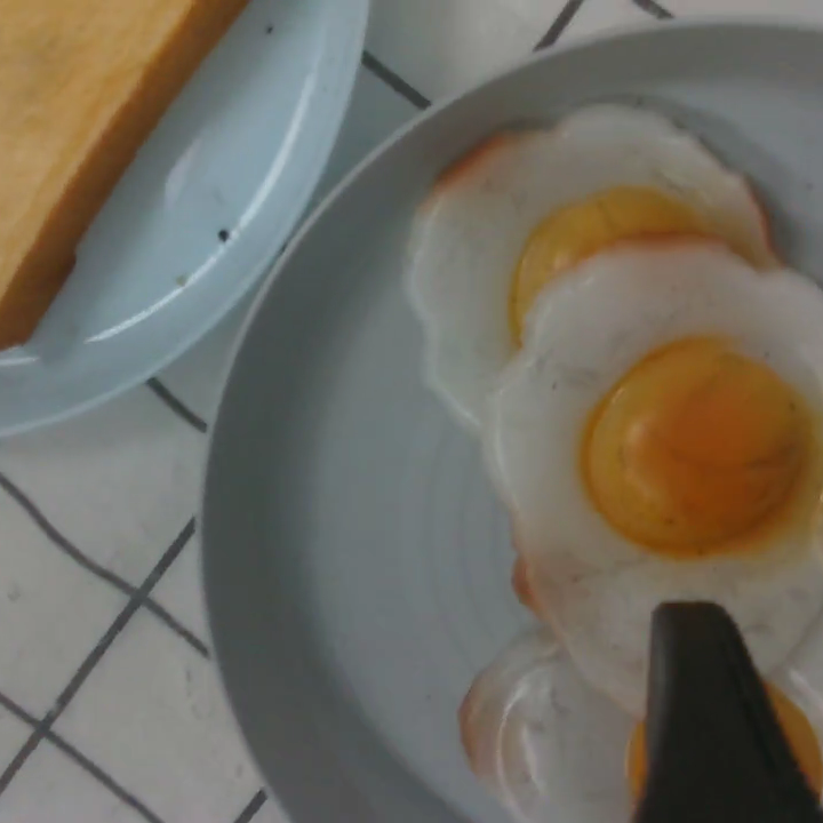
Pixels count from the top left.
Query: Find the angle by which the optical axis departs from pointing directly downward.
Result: approx. 13 deg
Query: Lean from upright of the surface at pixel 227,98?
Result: approx. 90 deg
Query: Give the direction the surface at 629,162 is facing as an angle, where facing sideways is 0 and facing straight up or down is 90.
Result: approx. 81 deg
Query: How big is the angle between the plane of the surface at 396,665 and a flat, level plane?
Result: approx. 2 deg
